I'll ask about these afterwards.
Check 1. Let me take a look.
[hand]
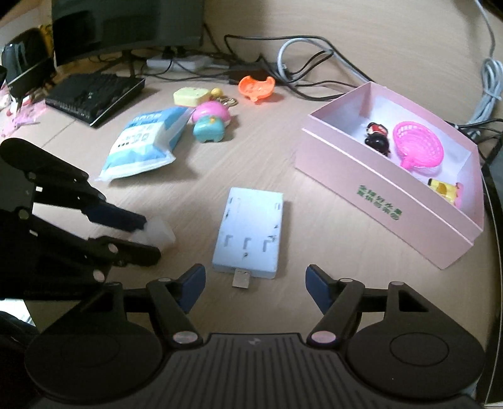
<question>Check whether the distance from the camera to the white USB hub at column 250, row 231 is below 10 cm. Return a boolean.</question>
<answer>False</answer>
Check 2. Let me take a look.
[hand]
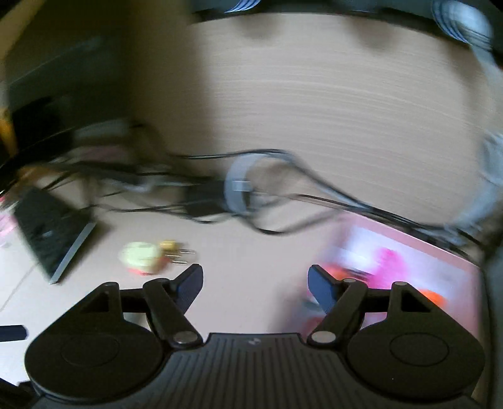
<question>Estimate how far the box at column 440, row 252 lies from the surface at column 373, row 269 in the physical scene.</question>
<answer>Roughly 9.2 cm in a straight line.</answer>
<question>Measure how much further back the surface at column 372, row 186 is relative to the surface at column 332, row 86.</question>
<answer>Something like 6.0 cm.</answer>
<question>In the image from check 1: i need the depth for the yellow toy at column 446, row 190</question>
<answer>Approximately 19.0 cm.</answer>
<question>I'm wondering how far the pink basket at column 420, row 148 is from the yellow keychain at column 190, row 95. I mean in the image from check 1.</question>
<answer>Estimated: 34.6 cm.</answer>
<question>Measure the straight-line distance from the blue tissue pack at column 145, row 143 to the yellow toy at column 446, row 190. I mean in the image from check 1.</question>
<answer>I get 32.2 cm.</answer>
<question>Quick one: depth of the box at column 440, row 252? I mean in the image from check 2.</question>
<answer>About 21.7 cm from the camera.</answer>
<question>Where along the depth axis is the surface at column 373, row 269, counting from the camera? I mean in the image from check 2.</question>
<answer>Roughly 26.4 cm.</answer>
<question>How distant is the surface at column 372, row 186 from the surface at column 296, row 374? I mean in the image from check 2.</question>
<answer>About 33.6 cm.</answer>
